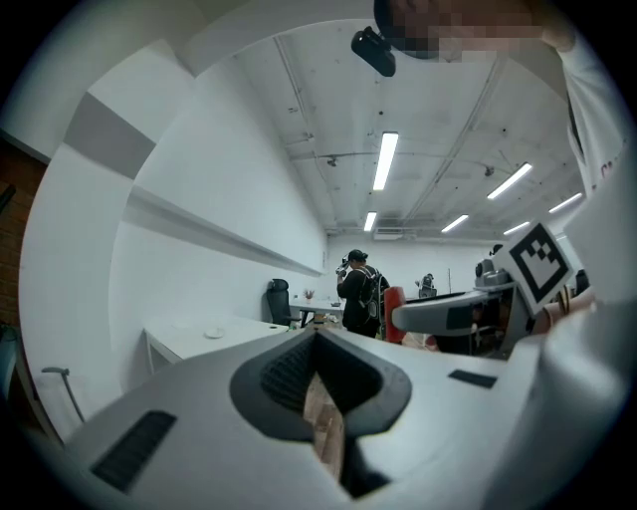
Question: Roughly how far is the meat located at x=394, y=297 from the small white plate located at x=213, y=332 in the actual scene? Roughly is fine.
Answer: 1.0 meters

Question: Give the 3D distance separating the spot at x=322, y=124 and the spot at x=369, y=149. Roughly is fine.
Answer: 0.8 meters

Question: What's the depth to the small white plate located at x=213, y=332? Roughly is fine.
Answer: 0.7 meters

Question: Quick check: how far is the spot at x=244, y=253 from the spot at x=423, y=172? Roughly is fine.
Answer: 3.4 meters

